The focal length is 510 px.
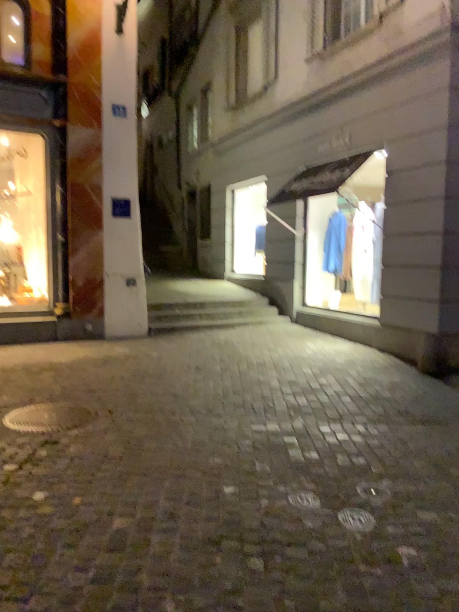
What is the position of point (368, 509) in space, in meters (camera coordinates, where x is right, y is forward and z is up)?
(0.71, 2.57, -1.06)

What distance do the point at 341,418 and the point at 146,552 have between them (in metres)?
2.16

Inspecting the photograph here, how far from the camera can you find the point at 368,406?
168 inches

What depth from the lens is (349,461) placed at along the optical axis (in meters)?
3.14

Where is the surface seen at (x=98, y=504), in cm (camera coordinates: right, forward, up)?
(-66, 257, -104)

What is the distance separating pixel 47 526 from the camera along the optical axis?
7.81 feet

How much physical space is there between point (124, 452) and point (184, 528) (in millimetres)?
967

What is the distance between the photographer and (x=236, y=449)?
3.29 meters

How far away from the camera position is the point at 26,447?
10.8 ft

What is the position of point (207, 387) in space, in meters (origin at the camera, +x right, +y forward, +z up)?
(-0.19, 4.75, -0.82)

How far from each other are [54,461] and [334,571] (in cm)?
178

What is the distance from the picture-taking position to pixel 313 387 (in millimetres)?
4828

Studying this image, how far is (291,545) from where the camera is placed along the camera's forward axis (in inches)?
89.1

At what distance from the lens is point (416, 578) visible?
6.71 feet

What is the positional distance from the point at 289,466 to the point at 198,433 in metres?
0.78

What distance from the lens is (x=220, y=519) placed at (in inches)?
97.1
